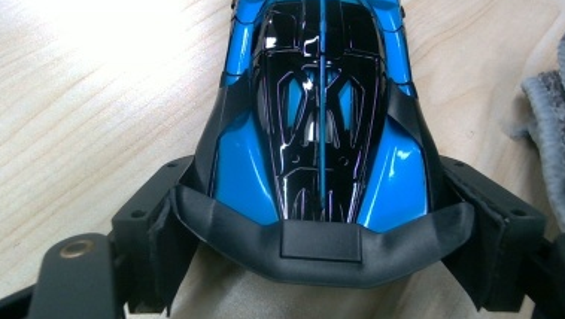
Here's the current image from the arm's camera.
How much distance separates the camera from the spot at 442,313?
93mm

For the spot at 72,178 and the spot at 187,55, whose distance to the camera is larger?
the spot at 187,55

Who's closer to the camera, the spot at 32,75 or the spot at 295,146?
the spot at 295,146

how far away is the spot at 544,179 from the camera in this shot
106mm

